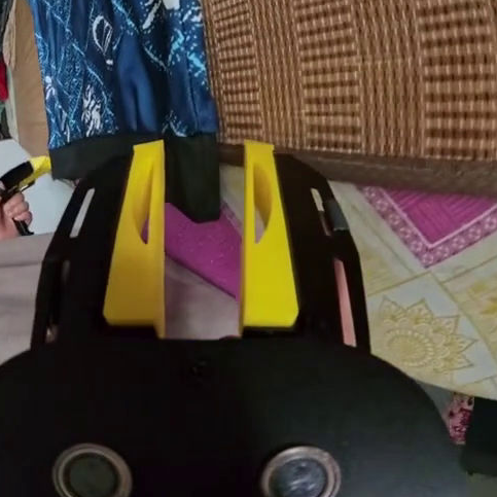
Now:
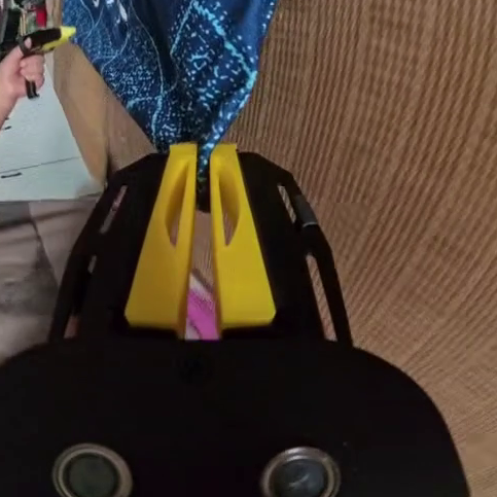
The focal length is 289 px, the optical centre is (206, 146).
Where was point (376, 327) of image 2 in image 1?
[277, 6]
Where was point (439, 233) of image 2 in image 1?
out of view
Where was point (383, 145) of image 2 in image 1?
out of view
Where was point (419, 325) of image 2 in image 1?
out of view
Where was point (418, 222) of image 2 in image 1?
out of view
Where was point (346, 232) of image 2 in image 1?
out of view
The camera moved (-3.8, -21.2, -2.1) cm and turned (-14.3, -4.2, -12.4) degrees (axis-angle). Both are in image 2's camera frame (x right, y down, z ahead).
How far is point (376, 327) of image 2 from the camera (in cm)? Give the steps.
In image 1: (277, 6)
Lens distortion: too large to triangulate
Estimated depth ≈ 14.2 cm
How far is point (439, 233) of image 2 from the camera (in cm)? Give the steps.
In image 1: out of view, so can't triangulate
Estimated depth ≈ 10.8 cm
